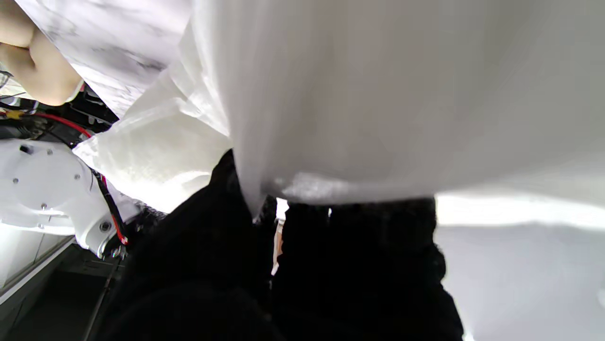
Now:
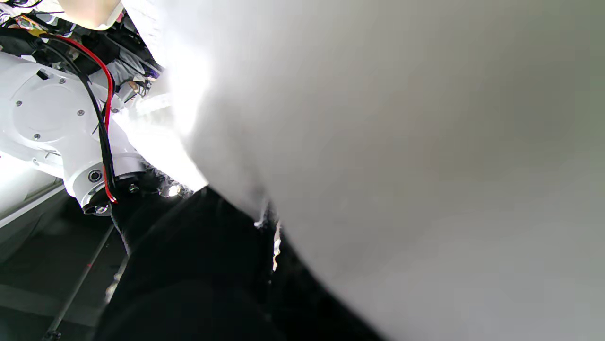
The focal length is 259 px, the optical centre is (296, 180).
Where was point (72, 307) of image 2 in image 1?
out of view
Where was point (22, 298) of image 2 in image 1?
out of view
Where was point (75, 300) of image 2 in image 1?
out of view
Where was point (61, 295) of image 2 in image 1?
out of view
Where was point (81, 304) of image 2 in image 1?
out of view
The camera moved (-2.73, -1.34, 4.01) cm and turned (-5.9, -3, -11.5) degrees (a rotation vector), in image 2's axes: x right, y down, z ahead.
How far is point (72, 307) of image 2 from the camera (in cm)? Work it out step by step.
Match in image 1: out of view, so can't triangulate
Depth: about 300.8 cm
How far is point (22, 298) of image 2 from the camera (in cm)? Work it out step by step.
Match in image 1: out of view, so can't triangulate
Depth: about 282.0 cm
